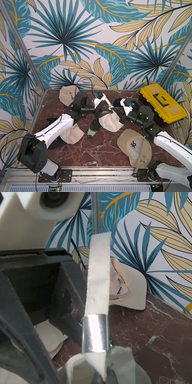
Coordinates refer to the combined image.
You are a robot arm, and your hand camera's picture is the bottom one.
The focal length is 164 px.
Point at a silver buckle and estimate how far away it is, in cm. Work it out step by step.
Pixel: (95, 333)
Opposite edges: (82, 333), (108, 333)
Apparent size = 108 - 82 = 26 px
True size: about 1.5 cm
Depth = focal length * true size / apparent size = 164 * 1.5 / 26 = 9.5 cm
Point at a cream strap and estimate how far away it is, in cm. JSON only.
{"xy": [100, 272], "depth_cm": 10.5}
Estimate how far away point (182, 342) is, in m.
0.467
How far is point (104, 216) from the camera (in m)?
0.781
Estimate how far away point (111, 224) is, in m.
0.760
